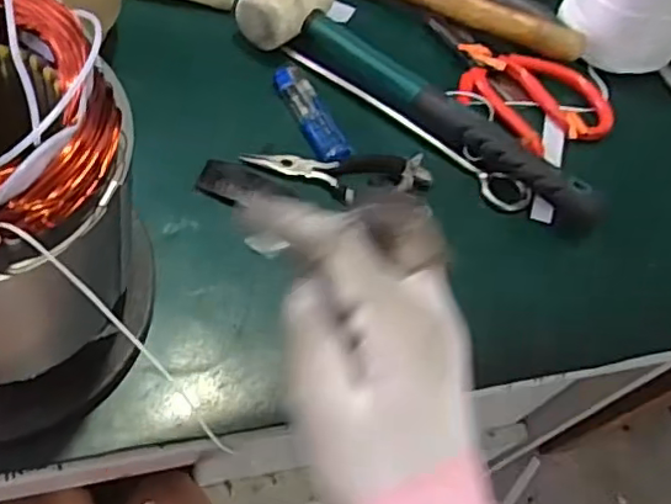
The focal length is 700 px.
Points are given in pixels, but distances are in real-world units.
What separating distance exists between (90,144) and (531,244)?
1.079 feet

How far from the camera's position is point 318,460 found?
25.1 centimetres

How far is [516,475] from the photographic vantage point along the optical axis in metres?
1.173

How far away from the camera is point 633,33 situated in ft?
1.902

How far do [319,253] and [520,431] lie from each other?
629 millimetres

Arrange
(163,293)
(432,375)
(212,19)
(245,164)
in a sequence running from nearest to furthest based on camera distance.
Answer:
(432,375)
(163,293)
(245,164)
(212,19)

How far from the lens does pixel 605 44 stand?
592 millimetres

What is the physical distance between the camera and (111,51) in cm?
50.4

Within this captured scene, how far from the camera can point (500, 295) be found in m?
0.485

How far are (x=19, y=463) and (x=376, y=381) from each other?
221 millimetres

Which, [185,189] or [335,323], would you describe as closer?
[335,323]

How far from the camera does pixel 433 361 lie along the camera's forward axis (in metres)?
0.248

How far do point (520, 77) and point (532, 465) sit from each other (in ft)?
2.638

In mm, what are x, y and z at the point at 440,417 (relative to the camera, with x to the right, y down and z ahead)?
(33, 56, 248)

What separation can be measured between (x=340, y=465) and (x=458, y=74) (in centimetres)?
38.0

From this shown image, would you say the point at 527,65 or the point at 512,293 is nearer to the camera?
the point at 512,293

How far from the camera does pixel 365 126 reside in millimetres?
514

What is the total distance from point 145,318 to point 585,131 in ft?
1.124

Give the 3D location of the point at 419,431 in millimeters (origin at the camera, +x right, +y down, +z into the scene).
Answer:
(26, 60, 245)

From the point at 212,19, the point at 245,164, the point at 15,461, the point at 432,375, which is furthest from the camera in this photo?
the point at 212,19

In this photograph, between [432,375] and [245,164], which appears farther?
[245,164]

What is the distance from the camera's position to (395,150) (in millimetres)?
509

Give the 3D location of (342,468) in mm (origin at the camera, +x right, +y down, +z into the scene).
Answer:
(1, 75, 248)
